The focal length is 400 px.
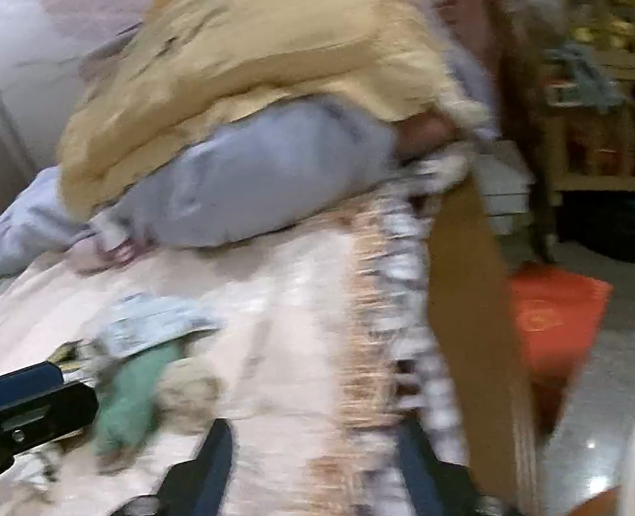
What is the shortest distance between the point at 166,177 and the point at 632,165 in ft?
3.246

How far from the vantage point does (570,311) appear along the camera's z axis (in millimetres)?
653

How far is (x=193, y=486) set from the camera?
0.258 ft

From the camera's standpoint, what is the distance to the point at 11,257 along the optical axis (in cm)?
94.9

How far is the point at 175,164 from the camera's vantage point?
0.495 m

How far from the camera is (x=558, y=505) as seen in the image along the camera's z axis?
0.474 meters

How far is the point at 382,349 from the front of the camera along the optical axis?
0.259 m

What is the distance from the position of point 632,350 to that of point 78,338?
1.034 meters

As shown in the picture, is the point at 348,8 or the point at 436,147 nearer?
the point at 348,8

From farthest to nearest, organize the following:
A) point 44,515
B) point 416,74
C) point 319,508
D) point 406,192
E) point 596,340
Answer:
point 596,340, point 406,192, point 416,74, point 44,515, point 319,508

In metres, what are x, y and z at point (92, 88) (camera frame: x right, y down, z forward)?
(-0.428, -0.353, 0.637)

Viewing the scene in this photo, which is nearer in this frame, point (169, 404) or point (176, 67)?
point (169, 404)

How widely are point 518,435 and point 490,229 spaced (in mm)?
218

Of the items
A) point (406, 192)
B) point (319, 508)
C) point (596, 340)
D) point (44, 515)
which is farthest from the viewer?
point (596, 340)

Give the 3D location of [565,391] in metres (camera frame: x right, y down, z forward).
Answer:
(0.413, 0.200, 0.534)

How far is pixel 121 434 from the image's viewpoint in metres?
0.254

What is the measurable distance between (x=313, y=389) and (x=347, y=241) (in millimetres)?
156

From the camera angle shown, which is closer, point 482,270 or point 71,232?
point 482,270

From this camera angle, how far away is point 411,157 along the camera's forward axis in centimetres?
43.6

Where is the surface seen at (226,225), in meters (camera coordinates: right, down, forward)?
(-0.099, -0.037, 0.427)

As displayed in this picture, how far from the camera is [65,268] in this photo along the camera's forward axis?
0.758 metres

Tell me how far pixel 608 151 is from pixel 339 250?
2.683ft

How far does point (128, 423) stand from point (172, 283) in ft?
0.852
